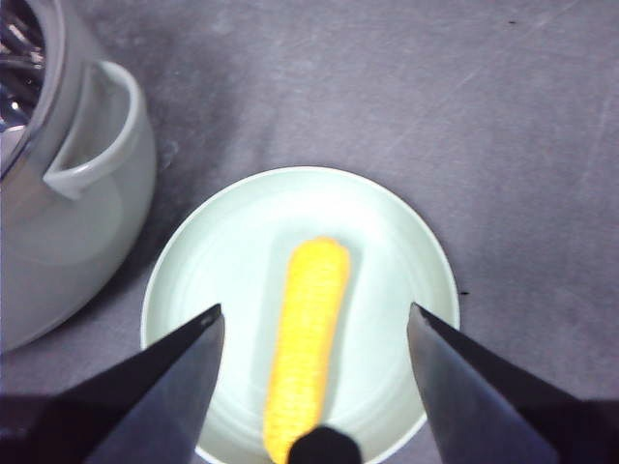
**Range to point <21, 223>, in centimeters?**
21.0 centimeters

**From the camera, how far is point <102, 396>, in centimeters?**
7.8 centimeters

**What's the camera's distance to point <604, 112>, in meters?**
0.345 meters

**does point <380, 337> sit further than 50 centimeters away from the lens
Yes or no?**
No

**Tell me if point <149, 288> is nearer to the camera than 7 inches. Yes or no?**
No

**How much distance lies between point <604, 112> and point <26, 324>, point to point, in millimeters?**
431 millimeters

